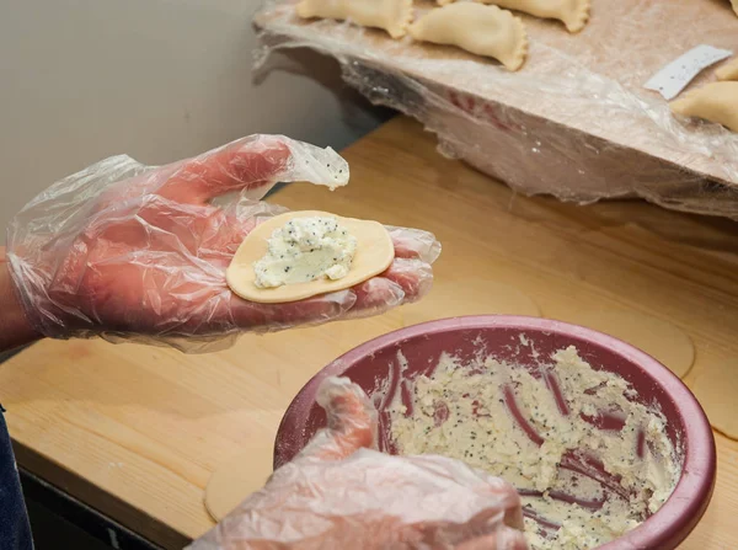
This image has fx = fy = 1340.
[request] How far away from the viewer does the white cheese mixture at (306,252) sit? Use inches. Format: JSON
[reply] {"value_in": 26.6}
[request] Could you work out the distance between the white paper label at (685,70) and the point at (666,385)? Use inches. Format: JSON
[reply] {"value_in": 10.7}
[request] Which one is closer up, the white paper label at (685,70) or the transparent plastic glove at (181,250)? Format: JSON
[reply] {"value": "transparent plastic glove"}
